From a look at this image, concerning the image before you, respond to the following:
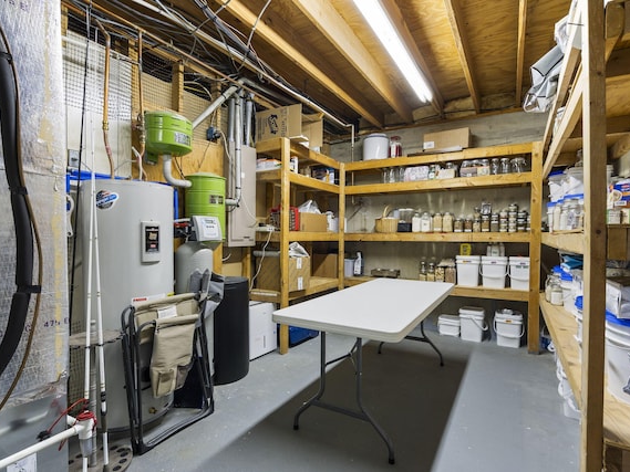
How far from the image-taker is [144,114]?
2198 millimetres

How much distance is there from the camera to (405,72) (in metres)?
2.71

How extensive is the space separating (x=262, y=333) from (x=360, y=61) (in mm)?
2628

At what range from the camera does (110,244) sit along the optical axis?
1832mm

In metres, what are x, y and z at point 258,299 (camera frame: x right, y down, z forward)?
(-0.57, 0.64, 3.27)

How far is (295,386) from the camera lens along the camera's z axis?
2.45 meters

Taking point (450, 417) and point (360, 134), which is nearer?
point (450, 417)

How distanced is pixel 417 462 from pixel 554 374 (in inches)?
69.9

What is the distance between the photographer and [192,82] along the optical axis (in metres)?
2.95

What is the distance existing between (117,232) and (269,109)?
2154mm

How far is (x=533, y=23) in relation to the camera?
2.39 meters

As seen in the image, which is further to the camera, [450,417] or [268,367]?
[268,367]

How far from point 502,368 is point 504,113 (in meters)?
2.89

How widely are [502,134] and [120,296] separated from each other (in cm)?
418

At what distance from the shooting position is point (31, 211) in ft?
3.28

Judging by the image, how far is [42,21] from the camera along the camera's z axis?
1103 mm

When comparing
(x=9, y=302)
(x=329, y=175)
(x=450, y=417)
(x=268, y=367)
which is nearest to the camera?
(x=9, y=302)

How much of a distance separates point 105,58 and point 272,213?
6.12 feet

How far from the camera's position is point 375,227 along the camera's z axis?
422 cm

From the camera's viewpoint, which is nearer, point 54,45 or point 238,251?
point 54,45

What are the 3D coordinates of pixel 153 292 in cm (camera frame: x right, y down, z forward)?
(-97, 34, 196)

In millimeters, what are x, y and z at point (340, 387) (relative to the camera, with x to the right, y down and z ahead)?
(199, 1157, 2420)

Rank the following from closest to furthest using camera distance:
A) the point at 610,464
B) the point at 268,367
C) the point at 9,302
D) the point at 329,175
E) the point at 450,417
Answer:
the point at 610,464 → the point at 9,302 → the point at 450,417 → the point at 268,367 → the point at 329,175
